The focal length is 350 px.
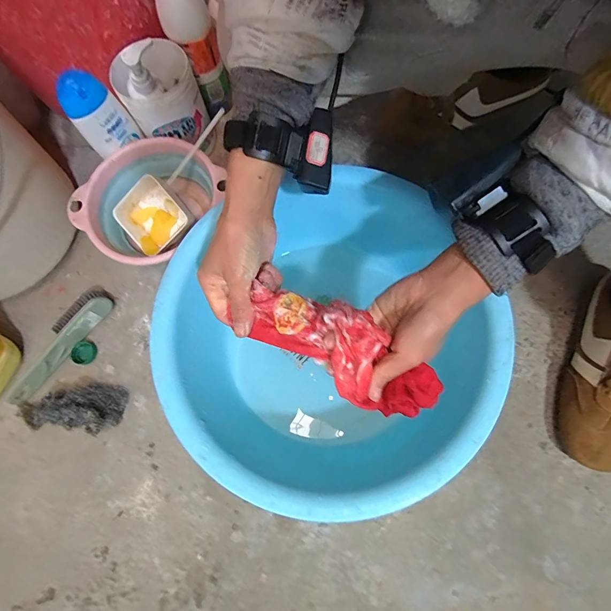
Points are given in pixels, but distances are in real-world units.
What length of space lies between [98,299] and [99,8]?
1.215 feet

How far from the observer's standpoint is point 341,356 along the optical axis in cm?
31.2

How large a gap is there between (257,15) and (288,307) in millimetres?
229

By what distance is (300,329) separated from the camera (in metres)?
0.324

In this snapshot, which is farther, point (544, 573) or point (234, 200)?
point (544, 573)

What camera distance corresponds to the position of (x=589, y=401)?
16.76 inches

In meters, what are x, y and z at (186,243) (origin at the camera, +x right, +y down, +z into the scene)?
(-0.135, -0.071, 0.397)

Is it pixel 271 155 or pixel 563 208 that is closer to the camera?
pixel 563 208

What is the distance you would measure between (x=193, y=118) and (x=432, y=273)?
425 mm

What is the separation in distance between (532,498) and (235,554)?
372mm

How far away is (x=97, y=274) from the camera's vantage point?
53.1 centimetres

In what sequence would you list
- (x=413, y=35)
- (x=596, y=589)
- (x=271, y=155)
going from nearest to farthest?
(x=271, y=155)
(x=413, y=35)
(x=596, y=589)

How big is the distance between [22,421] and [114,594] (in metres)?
0.255

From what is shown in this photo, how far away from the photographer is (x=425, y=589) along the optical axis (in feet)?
1.341

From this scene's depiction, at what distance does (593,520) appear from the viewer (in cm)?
42.2

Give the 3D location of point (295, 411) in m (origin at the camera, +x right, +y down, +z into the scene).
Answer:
(-0.013, 0.136, 0.452)

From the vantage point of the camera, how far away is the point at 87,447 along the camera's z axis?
46.9 cm

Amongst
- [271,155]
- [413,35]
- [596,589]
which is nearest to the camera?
[271,155]

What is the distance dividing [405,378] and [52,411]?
0.427 meters

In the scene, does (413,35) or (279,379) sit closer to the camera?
(413,35)

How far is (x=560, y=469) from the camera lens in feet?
1.426

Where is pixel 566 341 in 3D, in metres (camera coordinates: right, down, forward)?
(0.358, 0.050, 0.480)

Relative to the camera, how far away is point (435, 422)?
0.363 metres
